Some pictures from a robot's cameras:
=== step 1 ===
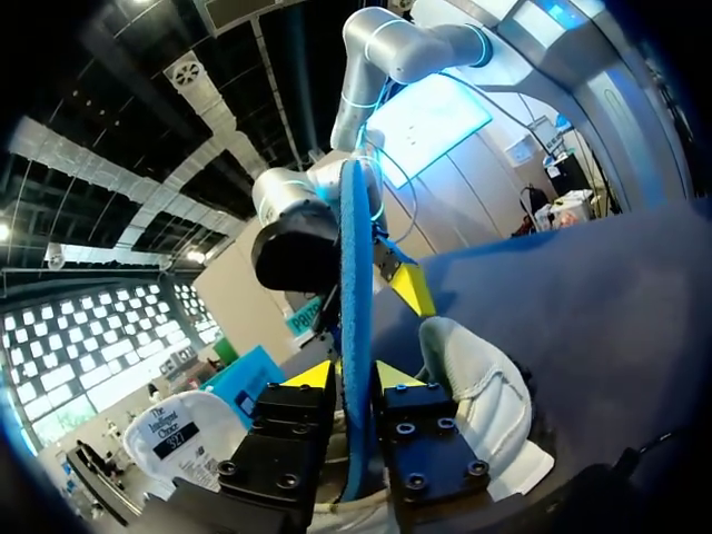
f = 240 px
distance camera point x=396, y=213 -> ~2124 millimeters
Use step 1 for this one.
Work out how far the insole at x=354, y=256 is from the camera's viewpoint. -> ~91 millimeters
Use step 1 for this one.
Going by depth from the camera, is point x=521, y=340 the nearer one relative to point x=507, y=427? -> Nope
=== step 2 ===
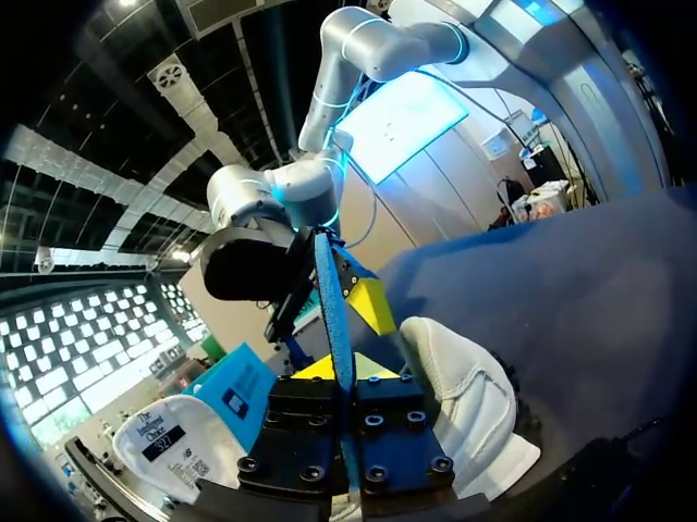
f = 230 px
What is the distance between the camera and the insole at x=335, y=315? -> ~105 millimeters
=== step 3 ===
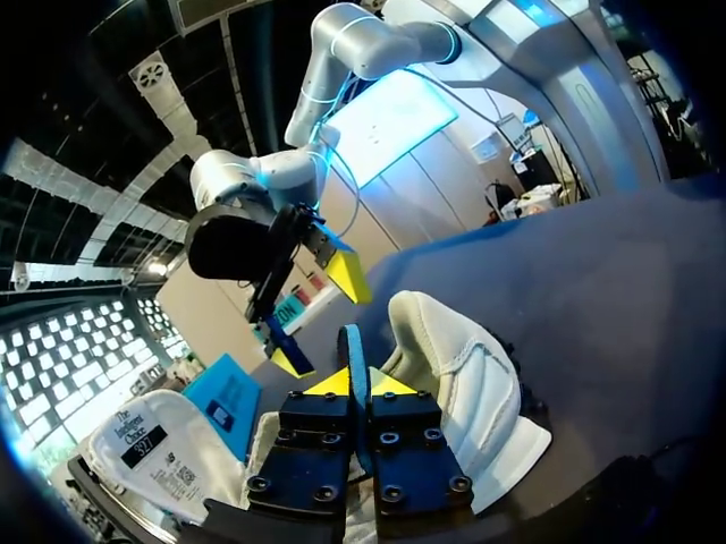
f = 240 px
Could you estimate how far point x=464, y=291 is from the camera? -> ~323 millimeters
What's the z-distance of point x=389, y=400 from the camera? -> ~82 millimeters
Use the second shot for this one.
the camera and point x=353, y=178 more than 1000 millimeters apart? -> Yep
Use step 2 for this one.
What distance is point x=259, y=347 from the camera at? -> ~2336 millimeters
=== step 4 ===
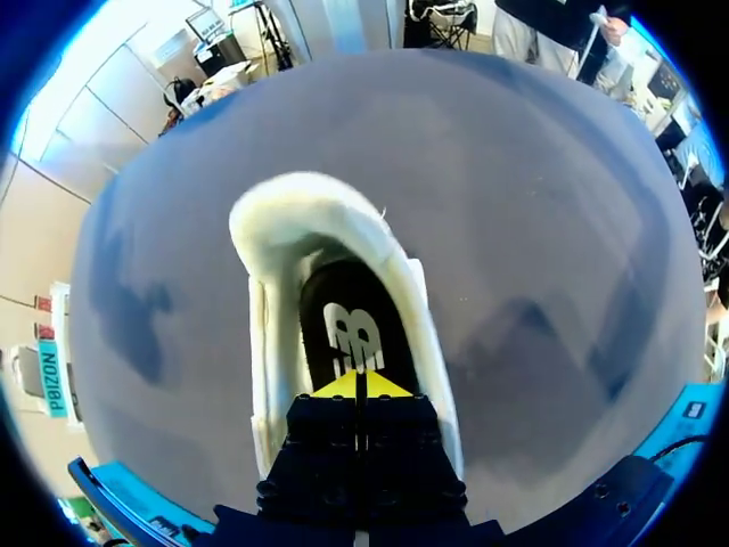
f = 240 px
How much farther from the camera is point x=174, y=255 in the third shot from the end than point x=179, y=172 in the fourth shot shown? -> 6565 millimeters
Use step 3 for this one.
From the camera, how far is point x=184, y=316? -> ~2056 millimeters
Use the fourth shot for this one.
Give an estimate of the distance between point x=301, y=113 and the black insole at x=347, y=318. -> ~243 millimeters
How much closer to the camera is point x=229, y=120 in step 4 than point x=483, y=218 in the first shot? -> 1949 millimeters
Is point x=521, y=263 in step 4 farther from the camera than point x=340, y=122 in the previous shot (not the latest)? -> Nope
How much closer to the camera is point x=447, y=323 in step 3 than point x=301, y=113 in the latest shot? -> 122 millimeters
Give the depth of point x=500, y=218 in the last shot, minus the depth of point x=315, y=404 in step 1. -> 94 millimeters
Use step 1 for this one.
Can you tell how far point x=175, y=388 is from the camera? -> ~2603 millimeters
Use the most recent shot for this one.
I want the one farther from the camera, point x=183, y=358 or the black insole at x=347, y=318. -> Point x=183, y=358
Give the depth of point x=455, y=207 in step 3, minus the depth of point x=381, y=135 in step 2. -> 736 millimeters
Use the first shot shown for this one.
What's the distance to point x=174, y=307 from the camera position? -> ~6565 millimeters
